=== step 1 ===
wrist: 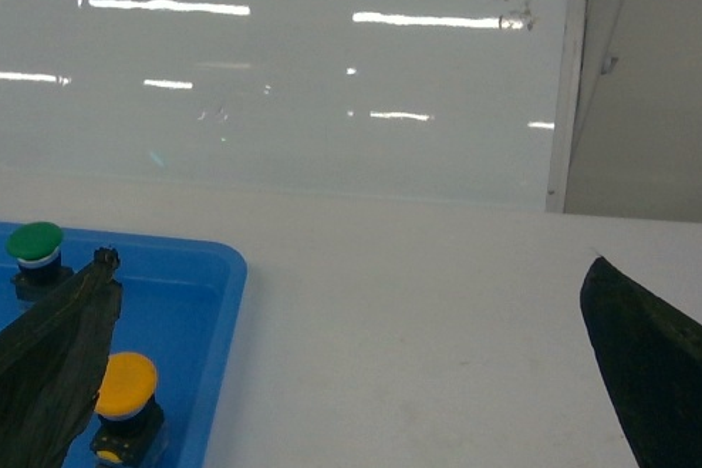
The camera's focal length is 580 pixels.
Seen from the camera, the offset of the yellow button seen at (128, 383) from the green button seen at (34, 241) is 9.4 centimetres to the right, 6.1 centimetres down and 9.7 centimetres back.
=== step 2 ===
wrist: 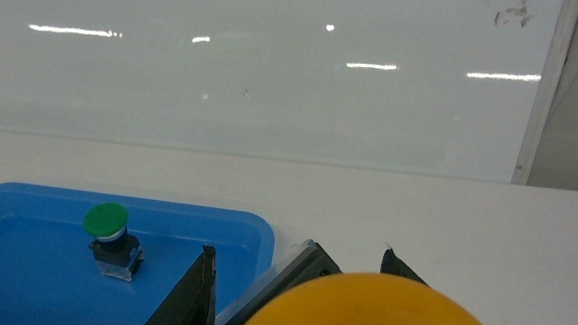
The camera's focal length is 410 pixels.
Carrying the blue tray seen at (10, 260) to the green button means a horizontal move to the right in the frame.
